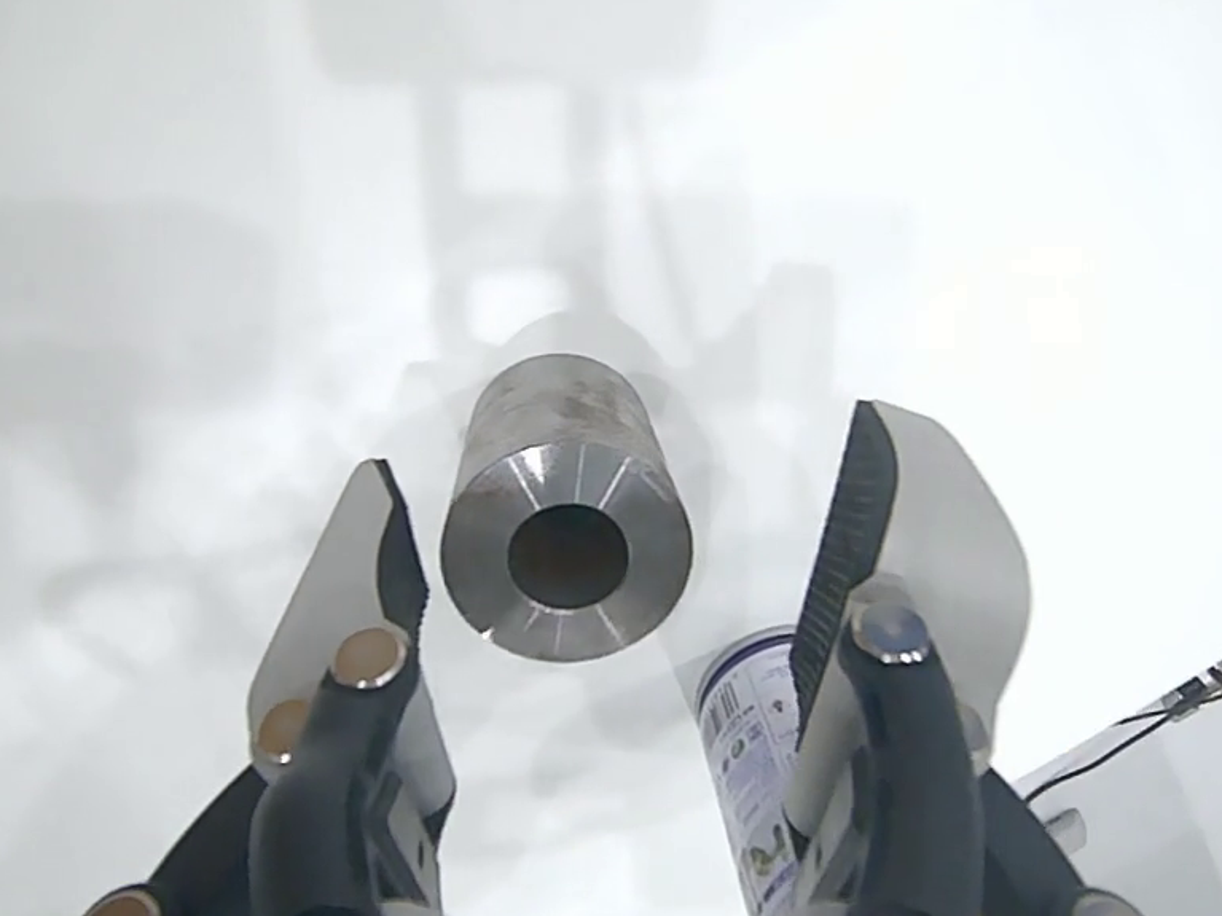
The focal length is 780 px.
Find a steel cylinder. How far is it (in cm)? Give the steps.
Location: (566, 550)
Edge pixels: (455, 482), (692, 539)
Size in pixels = √((692 - 455)² + (539 - 482)²) = 244 px
True size ≈ 3.6 cm
Depth = focal length × true size / size in pixels = 780 × 3.6 / 244 = 11.5 cm
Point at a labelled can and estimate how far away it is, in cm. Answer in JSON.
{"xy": [744, 724], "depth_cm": 16.9}
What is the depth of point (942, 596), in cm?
9.1
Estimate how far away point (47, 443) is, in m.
0.15
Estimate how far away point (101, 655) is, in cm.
17.2
